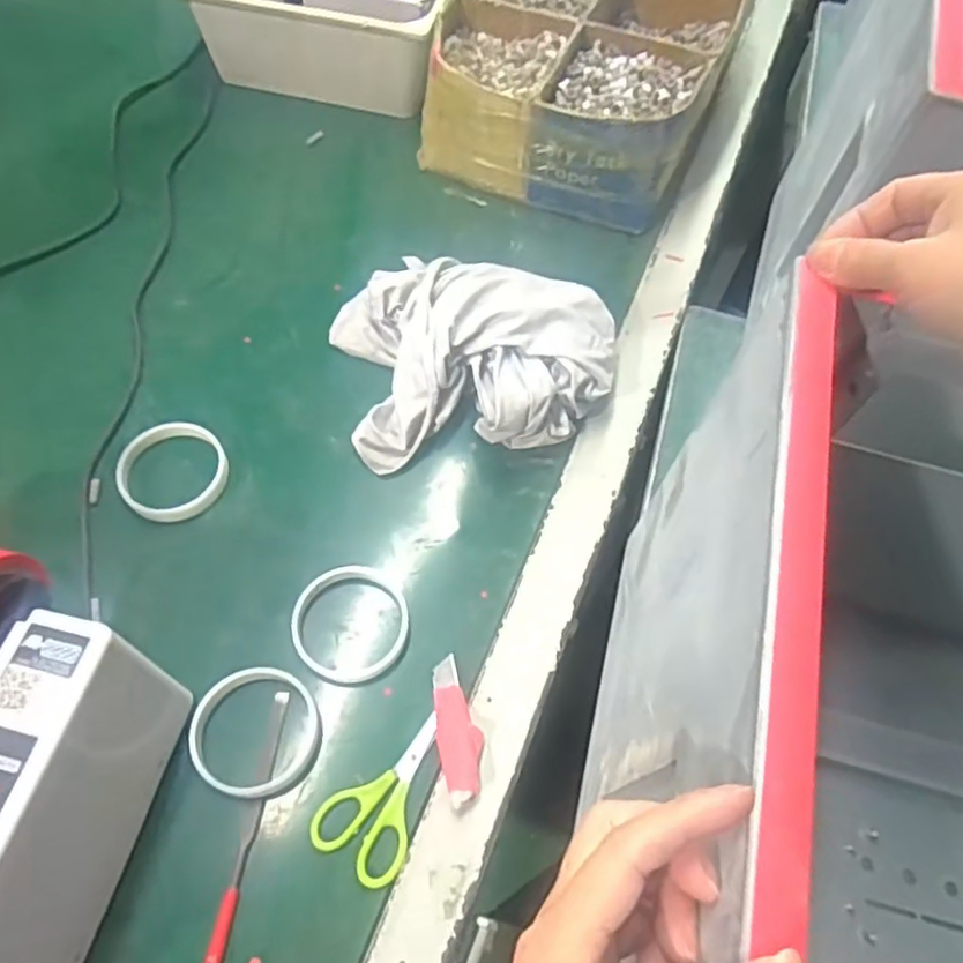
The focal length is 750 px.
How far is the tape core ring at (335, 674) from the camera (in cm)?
54.8
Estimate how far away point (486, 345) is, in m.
0.600
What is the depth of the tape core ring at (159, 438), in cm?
60.4
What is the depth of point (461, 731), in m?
0.504
